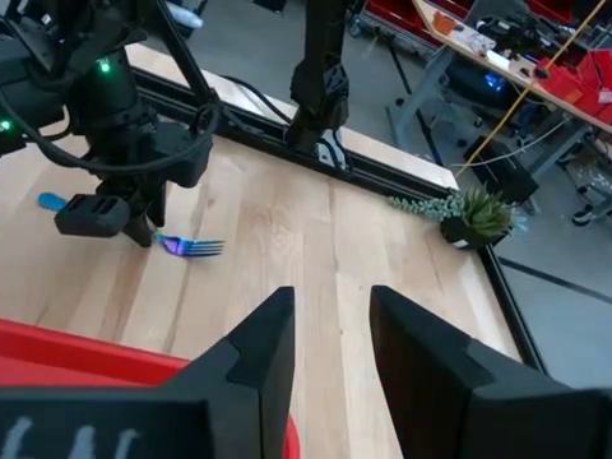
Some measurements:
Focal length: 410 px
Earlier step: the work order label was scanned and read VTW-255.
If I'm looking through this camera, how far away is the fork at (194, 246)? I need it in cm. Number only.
47.2

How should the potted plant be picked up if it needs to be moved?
By its pot, not the leaves.

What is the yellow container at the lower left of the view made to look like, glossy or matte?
The container at the lower left is red, not yellow.

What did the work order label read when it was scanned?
The work order label read VTW-255.

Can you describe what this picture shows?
A robot's wrist camera looks past its black gripper fingers at a wooden table, where another robot arm is by a shiny fork, with a red container in the near corner and a potted plant at the table's far edge.

